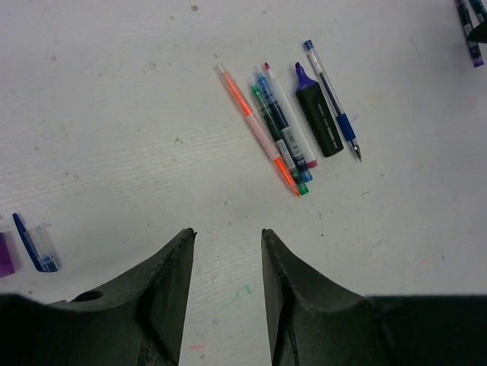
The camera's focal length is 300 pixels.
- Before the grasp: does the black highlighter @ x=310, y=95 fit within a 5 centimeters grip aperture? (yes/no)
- Yes.
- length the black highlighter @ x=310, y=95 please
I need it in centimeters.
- Roughly 9.7 centimeters.
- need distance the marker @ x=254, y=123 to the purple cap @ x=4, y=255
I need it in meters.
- Roughly 0.218 meters.
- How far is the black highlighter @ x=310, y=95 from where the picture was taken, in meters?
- Roughly 0.291 meters.
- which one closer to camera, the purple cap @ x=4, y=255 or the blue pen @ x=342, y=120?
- The purple cap.
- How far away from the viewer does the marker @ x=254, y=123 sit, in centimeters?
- Roughly 27.7 centimeters.
